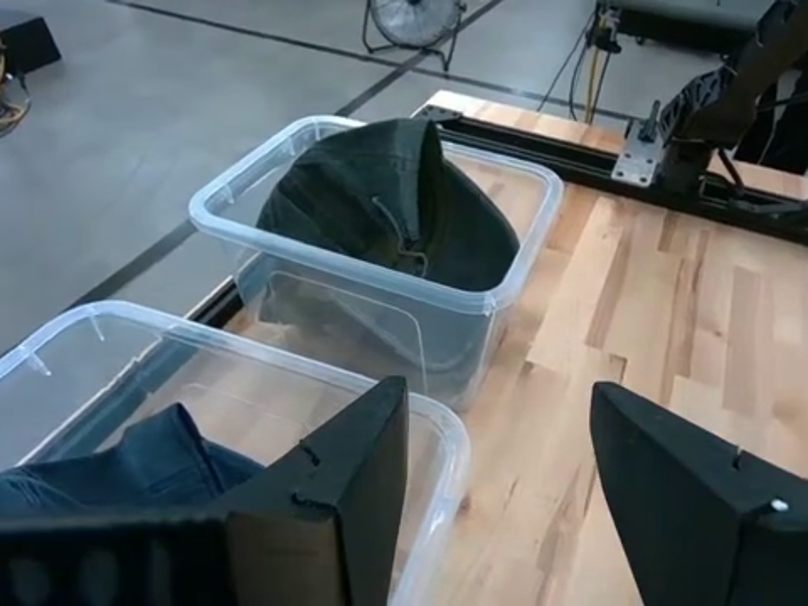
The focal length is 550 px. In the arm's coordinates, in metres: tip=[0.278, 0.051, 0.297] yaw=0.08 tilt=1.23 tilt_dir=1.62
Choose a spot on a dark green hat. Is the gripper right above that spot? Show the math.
Dark green hat: at (394, 201)
Where the gripper would land: below the image
Gap right in the image: about -0.054 m
Gap up in the image: about 0.366 m
Image right, in the arm's axes = (cos(yaw), sin(yaw)) = (cos(0.08), sin(0.08)) = (0.997, 0.080)
Image up, in the arm's axes = (-sin(yaw), cos(yaw)) = (-0.080, 0.997)
Move = gap right * image right + gap up * image up = -0.054 * (0.997, 0.080) + 0.366 * (-0.080, 0.997) = (-0.083, 0.361) m
New position = tip + move = (0.278, 0.051) + (-0.083, 0.361) = (0.195, 0.412) m
Distance to move = sqrt((-0.083)^2 + 0.361^2) = 0.370 m
Lined up (within 0.02 m)? 0.370 >= 0.02, so no
